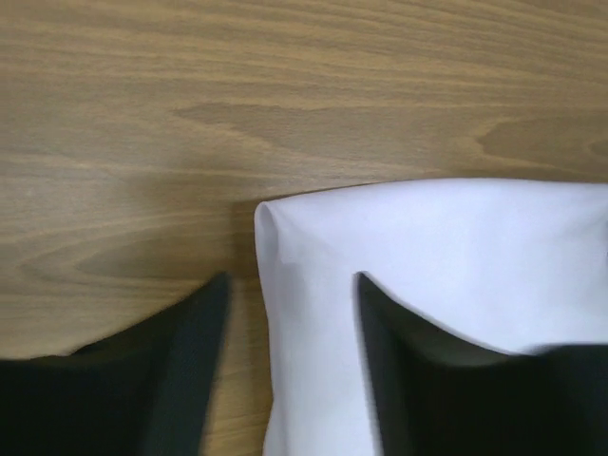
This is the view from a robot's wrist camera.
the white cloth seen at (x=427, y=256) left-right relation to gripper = right
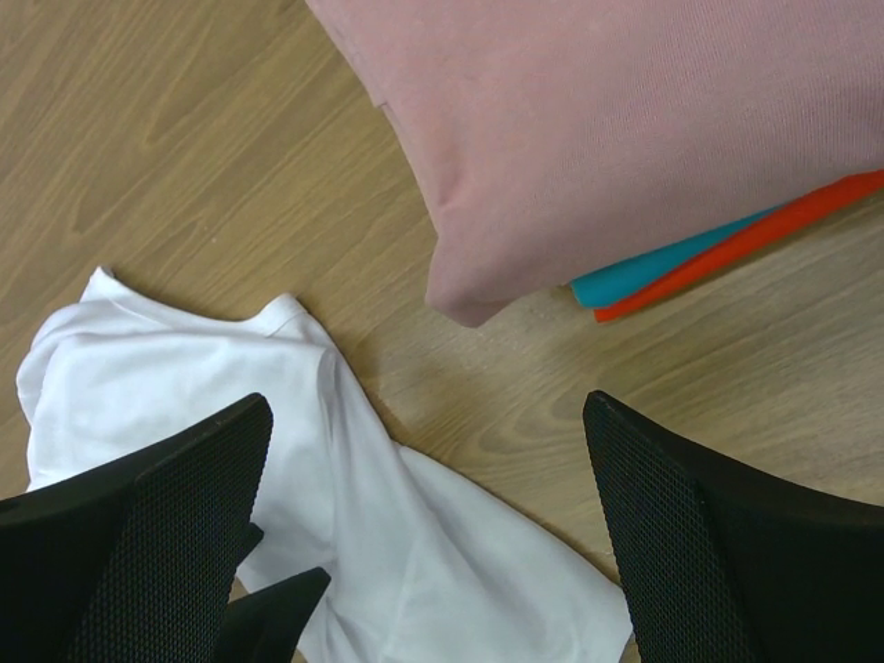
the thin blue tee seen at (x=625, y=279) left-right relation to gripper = right
